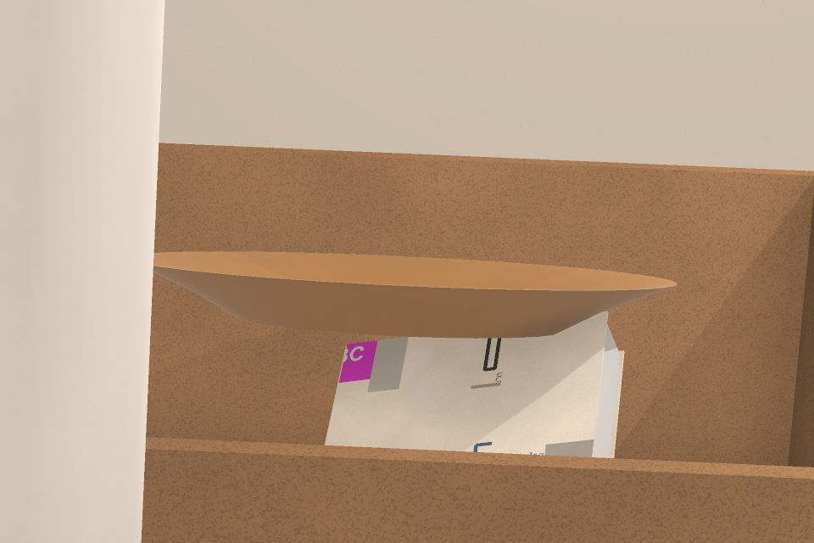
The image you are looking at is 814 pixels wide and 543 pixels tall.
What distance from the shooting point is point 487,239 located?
1.042m

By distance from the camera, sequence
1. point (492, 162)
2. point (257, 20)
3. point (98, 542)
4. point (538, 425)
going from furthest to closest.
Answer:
point (257, 20), point (492, 162), point (538, 425), point (98, 542)

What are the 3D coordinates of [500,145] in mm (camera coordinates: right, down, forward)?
(197, -265, 4492)

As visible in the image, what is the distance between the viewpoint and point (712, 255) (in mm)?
1041

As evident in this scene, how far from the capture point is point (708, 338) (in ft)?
3.456

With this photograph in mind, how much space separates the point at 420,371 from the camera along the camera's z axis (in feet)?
2.942

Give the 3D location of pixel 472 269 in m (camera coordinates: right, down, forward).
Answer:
(0.031, -0.001, 1.011)

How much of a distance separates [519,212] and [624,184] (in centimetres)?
5.3

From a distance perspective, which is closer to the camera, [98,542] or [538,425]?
[98,542]

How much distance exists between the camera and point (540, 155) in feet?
14.737

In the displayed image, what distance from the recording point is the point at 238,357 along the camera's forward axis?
1.063 m

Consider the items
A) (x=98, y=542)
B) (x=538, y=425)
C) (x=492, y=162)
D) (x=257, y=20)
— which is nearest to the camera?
(x=98, y=542)

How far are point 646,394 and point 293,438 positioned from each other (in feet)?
0.584

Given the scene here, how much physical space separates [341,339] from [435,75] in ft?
11.260

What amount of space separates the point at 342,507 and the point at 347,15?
382.6cm

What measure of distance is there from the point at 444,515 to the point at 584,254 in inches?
15.62

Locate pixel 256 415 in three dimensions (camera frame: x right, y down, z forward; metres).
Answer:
(-0.075, 0.072, 1.072)

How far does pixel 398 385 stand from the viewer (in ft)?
2.937

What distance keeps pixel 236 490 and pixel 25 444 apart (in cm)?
19.5

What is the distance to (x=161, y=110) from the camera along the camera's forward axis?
452.9cm

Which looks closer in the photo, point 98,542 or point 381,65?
point 98,542

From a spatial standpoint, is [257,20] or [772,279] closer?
[772,279]

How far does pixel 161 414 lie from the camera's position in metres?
1.073
